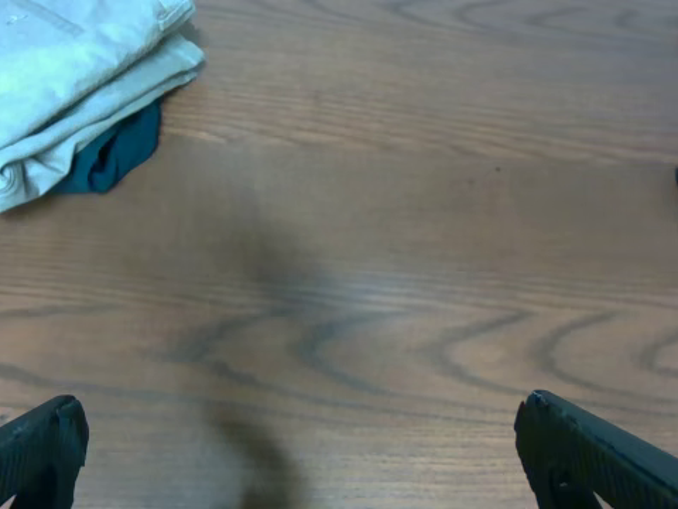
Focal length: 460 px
I'd like the distance from the camera to the spot at [151, 135].
0.425 m
I'd like the distance from the camera to the spot at [219, 51].
0.516 m
I'd like the distance from the camera to the spot at [133, 50].
0.400 m
I'd like the distance from the camera to the spot at [165, 215].
0.409 m
I'd like the distance from the camera to the spot at [33, 362].
0.332 m
